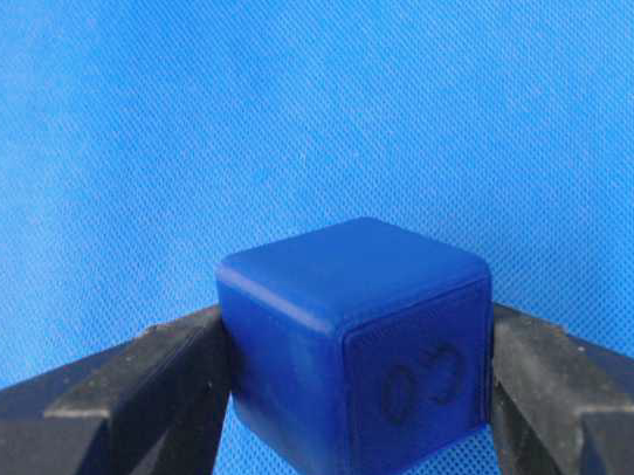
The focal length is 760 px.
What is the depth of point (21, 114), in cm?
20.6
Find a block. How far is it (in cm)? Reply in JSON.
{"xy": [329, 293], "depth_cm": 12.6}
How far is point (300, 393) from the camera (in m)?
0.129
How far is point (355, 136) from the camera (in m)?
0.198
